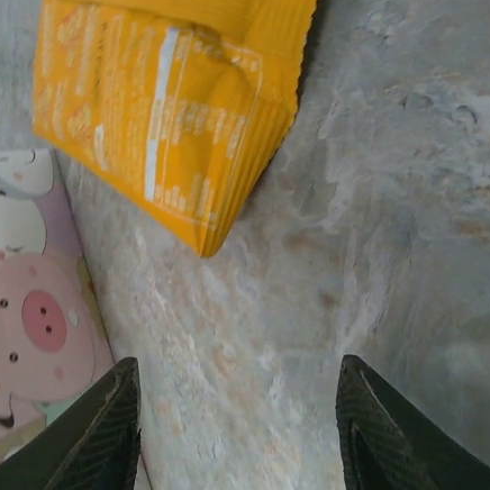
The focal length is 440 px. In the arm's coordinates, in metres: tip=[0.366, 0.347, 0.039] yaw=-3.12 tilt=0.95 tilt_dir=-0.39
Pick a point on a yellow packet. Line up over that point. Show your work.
Yellow packet: pixel (168, 65)
Spot straight below the gripper: (325, 349)
Error right in the picture ≈ -0.032 m
Error up in the picture ≈ 0.072 m
Picture right, in the arm's axes = (cos(yaw), sin(yaw)) = (cos(-3.12), sin(-3.12)) = (-1.000, -0.022)
Picture up, in the arm's axes = (-sin(yaw), cos(yaw)) = (0.022, -1.000)
Move = error right × picture right + error up × picture up = -0.032 × (-1.000, -0.022) + 0.072 × (0.022, -1.000) = (0.034, -0.071) m
New position = tip + move = (0.366, 0.347) + (0.034, -0.071) = (0.400, 0.276) m
Length of the move = √(0.034² + (-0.071)²) = 0.079 m
Lined up to begin with (within 0.02 m)? 0.079 ≥ 0.02, so no
